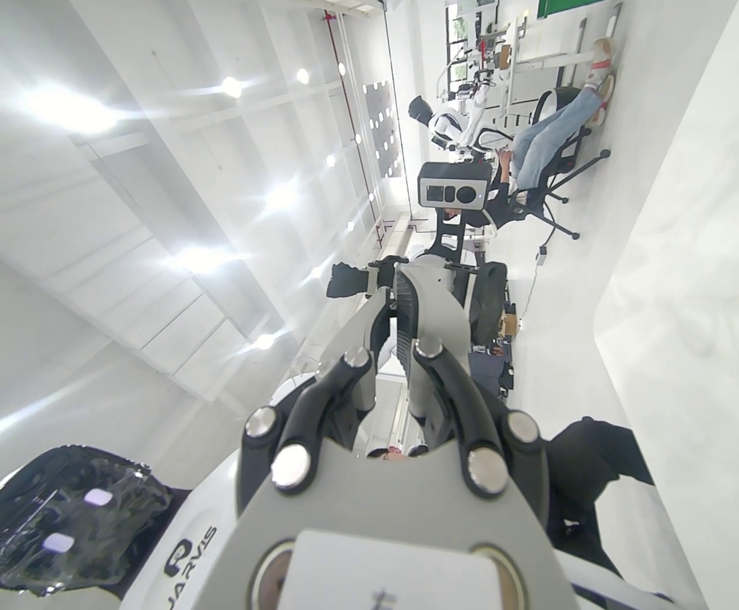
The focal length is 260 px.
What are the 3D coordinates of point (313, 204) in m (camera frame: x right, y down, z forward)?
(-1.389, -1.445, 4.571)

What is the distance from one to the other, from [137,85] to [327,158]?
2.656 m

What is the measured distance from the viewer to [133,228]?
2.533 metres

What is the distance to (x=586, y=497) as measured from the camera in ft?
2.880

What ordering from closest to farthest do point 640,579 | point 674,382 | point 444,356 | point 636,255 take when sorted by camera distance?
point 444,356, point 674,382, point 636,255, point 640,579

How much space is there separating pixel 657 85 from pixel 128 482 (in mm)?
2334

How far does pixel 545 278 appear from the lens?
2928 mm

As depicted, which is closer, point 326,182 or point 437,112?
point 437,112

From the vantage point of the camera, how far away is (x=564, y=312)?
2.354 m

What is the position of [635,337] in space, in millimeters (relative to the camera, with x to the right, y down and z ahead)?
(323, 68, 342)

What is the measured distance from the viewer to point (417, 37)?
15.808 feet

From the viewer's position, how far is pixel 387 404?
16.461 ft

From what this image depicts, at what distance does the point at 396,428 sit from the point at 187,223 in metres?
4.533

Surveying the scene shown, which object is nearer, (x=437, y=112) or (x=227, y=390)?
(x=437, y=112)

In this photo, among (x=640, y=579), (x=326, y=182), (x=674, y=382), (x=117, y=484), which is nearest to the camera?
(x=674, y=382)

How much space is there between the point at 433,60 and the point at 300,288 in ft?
16.333

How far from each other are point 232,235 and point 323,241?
167.4 cm

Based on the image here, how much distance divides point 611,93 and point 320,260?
4185 mm

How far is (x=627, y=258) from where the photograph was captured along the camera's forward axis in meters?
0.368

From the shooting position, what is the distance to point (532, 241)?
11.109 ft

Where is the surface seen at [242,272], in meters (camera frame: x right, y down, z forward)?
(-2.044, -0.171, 3.517)

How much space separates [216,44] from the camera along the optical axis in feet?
10.227

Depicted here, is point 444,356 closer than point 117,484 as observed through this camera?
Yes
